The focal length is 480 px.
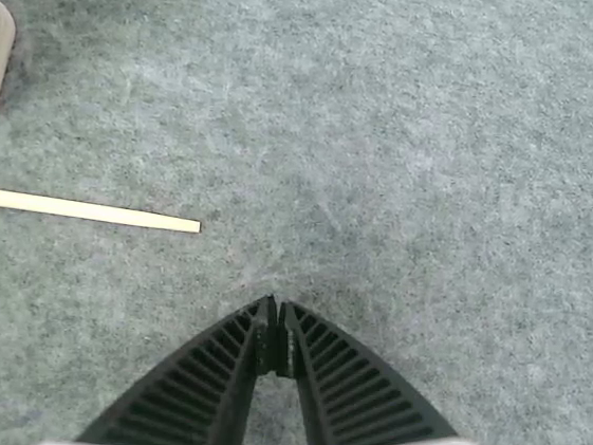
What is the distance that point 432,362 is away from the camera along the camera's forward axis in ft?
0.646

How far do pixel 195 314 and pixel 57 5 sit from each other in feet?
0.479

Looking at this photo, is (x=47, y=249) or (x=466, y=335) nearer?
(x=47, y=249)

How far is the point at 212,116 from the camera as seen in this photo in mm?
208

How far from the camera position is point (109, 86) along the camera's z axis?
0.653 feet

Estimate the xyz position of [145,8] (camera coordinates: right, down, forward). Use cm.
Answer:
(-6.9, -9.8, 22.0)

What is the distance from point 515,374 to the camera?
20.7 cm

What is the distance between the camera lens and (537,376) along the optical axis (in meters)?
0.209

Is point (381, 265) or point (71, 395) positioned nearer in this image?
point (71, 395)

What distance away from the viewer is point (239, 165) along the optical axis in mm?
202

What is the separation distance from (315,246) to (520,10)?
0.774ft

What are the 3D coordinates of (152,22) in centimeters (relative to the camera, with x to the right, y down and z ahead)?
(-6.5, -9.1, 21.8)

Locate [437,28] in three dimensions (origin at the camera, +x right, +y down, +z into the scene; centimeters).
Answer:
(8.3, -11.5, 27.9)

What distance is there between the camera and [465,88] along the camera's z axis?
0.873ft

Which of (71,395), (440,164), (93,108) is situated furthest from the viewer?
(440,164)

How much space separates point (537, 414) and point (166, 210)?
0.580 ft

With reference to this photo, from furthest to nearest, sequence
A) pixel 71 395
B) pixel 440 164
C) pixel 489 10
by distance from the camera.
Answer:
pixel 489 10 > pixel 440 164 > pixel 71 395

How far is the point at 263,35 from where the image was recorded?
0.236m

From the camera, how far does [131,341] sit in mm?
166

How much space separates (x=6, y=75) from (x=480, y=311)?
0.220 metres

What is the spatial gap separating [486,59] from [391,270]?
0.158 metres

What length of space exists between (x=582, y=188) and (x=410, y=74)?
0.385ft

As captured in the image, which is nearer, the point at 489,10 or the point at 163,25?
the point at 163,25
